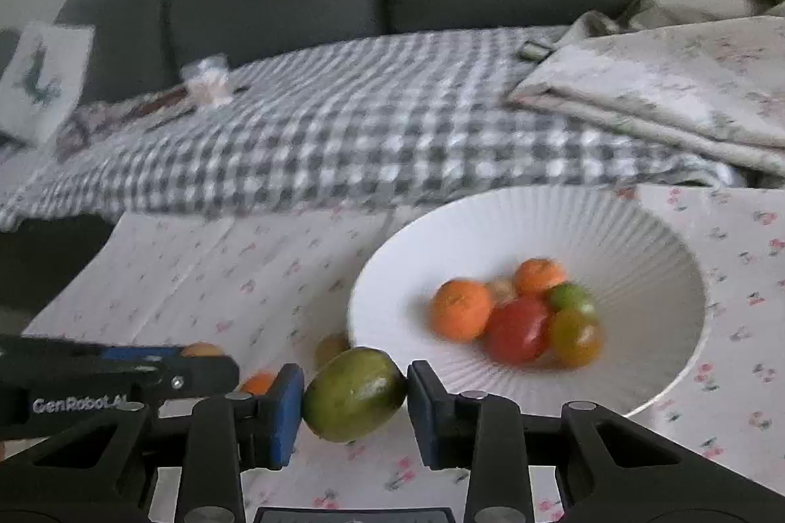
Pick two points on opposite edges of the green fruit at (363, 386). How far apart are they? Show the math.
True span ~ 2.9 cm
Opposite edges: (309, 427), (395, 364)
Apparent span = sqrt((395 - 309)**2 + (427 - 364)**2) = 107 px
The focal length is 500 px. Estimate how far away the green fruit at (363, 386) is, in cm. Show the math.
Distance = focal length * true span / apparent span = 500 * 2.9 / 107 = 13.6 cm
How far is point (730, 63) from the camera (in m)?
0.381
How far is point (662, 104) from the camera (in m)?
0.361
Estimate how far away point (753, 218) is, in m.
0.280
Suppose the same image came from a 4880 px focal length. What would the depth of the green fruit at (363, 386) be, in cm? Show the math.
Distance = focal length * true span / apparent span = 4880 * 2.9 / 107 = 132.3 cm
